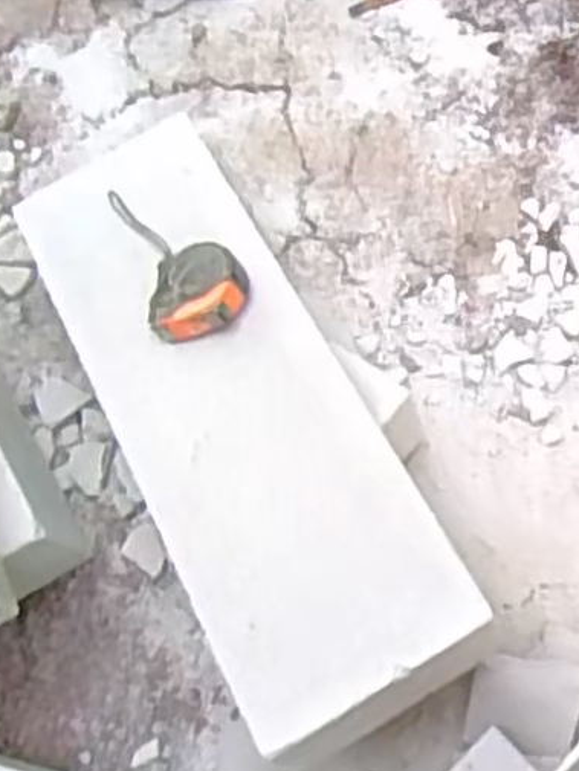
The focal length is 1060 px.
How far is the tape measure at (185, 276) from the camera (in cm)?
99.4
